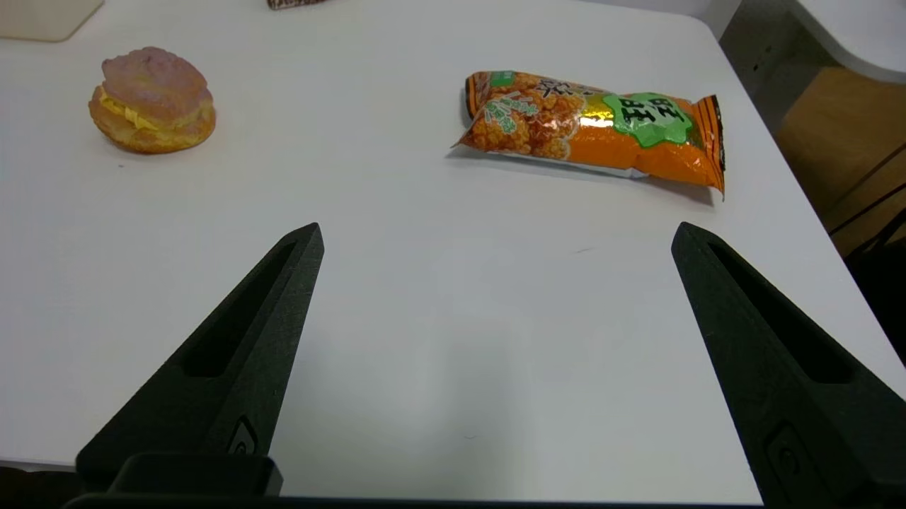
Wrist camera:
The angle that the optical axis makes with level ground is 52 degrees.
